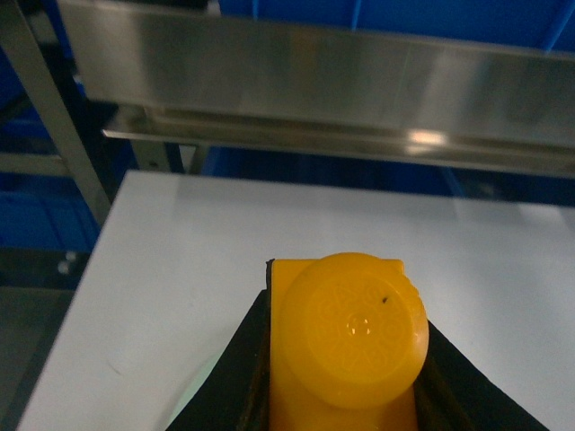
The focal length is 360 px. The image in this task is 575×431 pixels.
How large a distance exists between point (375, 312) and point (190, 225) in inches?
12.13

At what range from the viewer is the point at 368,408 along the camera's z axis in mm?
66

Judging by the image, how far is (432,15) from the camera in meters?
0.240

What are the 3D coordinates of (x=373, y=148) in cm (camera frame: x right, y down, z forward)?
(6.6, -6.4, 30.9)

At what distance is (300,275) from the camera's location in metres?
0.075

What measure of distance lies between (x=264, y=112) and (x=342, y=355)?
24.3 cm

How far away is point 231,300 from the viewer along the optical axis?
0.308 m

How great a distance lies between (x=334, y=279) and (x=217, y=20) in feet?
0.742

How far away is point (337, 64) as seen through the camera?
0.251m

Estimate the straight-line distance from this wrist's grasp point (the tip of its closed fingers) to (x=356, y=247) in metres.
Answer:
0.259

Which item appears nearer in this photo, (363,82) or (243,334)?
(243,334)

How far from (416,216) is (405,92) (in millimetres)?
158

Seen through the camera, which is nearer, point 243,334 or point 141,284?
point 243,334

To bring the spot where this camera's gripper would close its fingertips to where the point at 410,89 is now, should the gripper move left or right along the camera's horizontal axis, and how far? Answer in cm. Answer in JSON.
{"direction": "right", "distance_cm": 7.5}

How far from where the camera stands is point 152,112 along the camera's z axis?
0.317 metres

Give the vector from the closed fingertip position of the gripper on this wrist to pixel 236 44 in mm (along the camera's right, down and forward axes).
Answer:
(-48, -144, 144)

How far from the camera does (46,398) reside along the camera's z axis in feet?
0.831

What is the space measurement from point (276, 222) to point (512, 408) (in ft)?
1.007

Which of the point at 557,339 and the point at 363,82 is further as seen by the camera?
the point at 557,339

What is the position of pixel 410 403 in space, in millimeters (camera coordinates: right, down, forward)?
(24, 38, 75)

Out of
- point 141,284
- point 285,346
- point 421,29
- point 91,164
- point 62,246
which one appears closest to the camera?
point 285,346

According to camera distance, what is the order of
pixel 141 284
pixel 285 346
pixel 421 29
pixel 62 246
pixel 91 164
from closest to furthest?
pixel 285 346 < pixel 421 29 < pixel 141 284 < pixel 91 164 < pixel 62 246

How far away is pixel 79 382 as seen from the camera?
0.855 feet

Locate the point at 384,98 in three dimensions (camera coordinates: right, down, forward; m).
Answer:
(0.066, -0.093, 0.268)

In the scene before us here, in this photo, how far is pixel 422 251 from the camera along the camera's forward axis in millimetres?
359

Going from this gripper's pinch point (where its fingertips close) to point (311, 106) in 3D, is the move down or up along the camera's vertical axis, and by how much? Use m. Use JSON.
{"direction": "up", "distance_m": 0.111}

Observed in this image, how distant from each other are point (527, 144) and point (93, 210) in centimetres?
56.6
